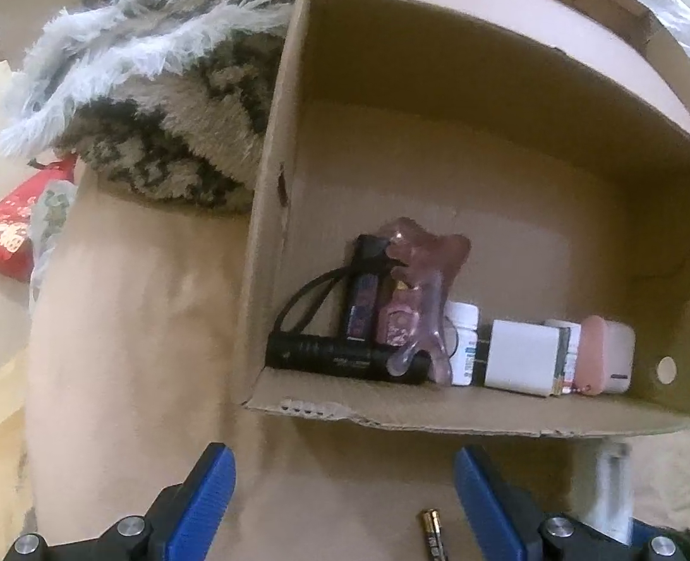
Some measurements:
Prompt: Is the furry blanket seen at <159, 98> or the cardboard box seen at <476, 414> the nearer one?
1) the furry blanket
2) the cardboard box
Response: 2

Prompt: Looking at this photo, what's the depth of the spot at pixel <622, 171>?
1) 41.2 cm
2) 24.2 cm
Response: 2

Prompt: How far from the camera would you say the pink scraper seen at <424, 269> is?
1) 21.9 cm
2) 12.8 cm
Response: 1

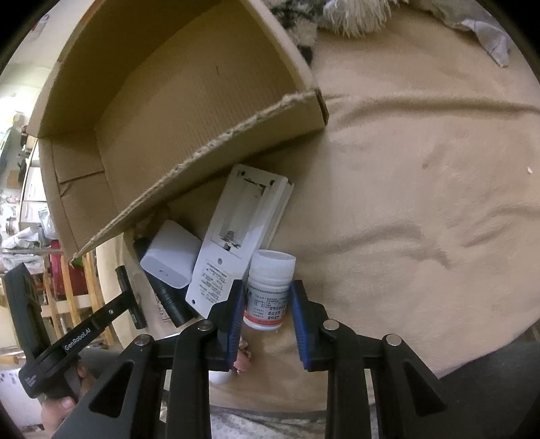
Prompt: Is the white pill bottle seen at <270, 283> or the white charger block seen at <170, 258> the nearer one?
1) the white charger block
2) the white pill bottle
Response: 2

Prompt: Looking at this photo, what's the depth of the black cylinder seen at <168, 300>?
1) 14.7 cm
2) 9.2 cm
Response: 1

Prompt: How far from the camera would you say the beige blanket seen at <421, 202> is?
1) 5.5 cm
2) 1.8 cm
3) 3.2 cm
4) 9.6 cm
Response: 4

